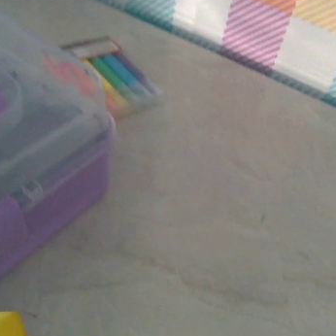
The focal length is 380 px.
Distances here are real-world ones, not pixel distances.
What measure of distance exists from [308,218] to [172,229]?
0.461 feet

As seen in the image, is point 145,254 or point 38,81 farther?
point 145,254

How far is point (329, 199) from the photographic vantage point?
394 millimetres

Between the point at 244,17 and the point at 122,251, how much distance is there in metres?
0.382

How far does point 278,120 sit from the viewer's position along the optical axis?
475 mm

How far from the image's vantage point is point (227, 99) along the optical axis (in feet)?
1.613

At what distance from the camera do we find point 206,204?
374 mm

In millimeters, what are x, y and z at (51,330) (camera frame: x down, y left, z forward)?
(119, 85, 281)

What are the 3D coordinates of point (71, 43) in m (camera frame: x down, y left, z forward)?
(-0.166, 0.127, 0.534)

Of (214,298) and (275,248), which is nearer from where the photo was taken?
(214,298)

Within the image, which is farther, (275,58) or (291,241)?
(275,58)

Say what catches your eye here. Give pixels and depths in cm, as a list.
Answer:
- markers (109, 73): 47.4 cm

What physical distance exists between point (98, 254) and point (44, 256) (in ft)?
0.141

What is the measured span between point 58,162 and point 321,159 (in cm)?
30.1

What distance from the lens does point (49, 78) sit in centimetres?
29.0

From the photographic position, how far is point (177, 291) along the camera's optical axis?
309 mm

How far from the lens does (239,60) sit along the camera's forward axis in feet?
1.911

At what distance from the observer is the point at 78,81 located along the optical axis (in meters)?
0.289
